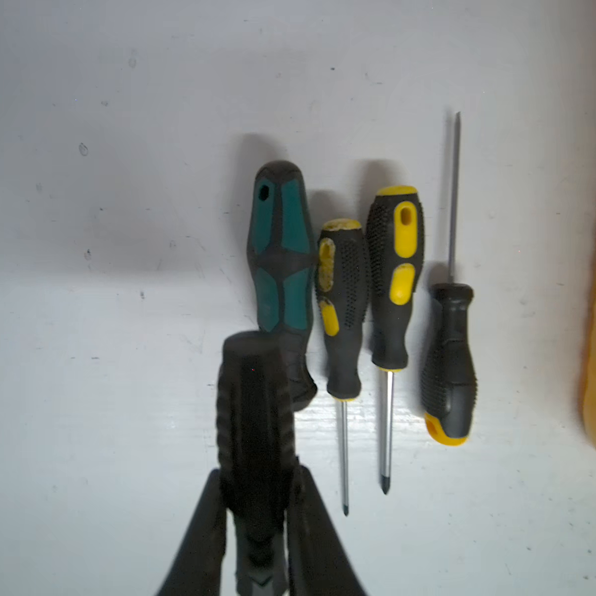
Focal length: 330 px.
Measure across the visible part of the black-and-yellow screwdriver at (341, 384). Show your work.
Actual size ≈ 14.1 cm
Endpoints: (341, 218), (341, 484)
Size in the image = 484 - 218 = 266 px
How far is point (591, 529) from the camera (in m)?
0.197
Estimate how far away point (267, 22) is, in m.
0.155
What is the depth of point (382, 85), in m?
0.159
